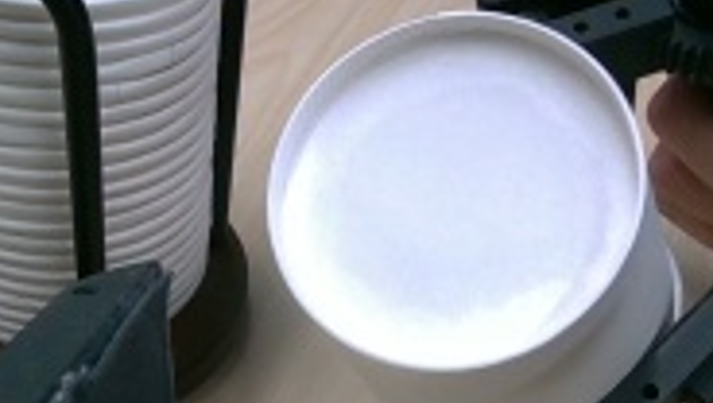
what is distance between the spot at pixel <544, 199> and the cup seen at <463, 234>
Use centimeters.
1.2 cm
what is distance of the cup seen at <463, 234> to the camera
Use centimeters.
12.0 cm
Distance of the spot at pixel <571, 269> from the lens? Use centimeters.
11.3 cm
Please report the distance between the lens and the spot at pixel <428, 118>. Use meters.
0.127 m
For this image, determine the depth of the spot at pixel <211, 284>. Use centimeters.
24.9 cm
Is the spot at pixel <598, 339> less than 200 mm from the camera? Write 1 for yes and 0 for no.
1
